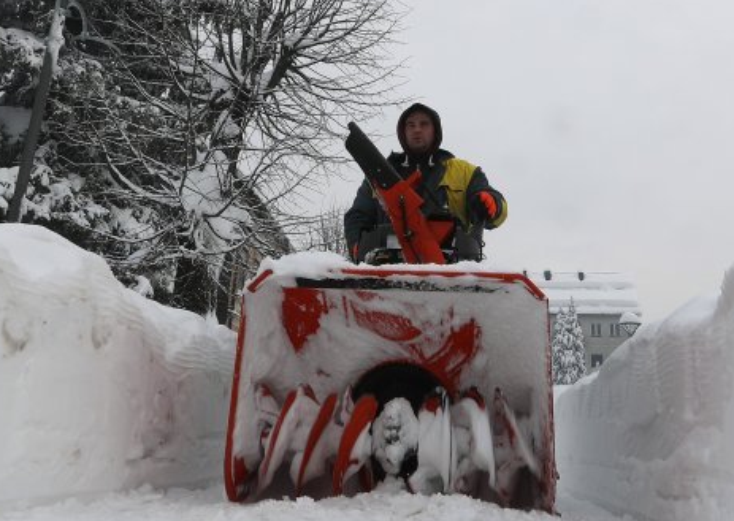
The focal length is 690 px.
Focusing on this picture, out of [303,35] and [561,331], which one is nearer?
[303,35]

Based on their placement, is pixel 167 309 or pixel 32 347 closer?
pixel 32 347

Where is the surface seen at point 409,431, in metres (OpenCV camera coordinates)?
(0.22, 0.86, 3.44)

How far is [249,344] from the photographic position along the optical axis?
361 centimetres

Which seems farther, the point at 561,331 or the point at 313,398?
the point at 561,331

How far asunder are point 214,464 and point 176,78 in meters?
8.03

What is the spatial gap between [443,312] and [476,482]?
949 millimetres

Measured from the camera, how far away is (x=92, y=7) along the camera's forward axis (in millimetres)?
13307

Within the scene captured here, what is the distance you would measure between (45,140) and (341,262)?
37.0 ft

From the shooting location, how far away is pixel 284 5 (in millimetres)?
11781

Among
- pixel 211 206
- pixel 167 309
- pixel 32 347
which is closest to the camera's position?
pixel 32 347

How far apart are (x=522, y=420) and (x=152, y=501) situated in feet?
6.30

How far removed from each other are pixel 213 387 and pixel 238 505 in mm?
1712

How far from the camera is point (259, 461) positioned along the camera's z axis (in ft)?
11.6

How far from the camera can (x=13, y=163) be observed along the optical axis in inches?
502

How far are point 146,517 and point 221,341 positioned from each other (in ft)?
6.43

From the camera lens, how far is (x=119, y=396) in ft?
12.0

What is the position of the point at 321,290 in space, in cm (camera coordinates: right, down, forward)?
(-25, 17, 392)

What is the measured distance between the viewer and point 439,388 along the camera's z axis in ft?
12.4

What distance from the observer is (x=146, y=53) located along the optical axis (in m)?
12.6

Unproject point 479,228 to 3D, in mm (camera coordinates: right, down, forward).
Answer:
(758, -210, 4582)

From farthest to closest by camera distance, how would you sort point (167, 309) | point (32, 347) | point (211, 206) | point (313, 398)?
point (211, 206)
point (167, 309)
point (313, 398)
point (32, 347)

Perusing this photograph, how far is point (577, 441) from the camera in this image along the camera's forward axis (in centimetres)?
694
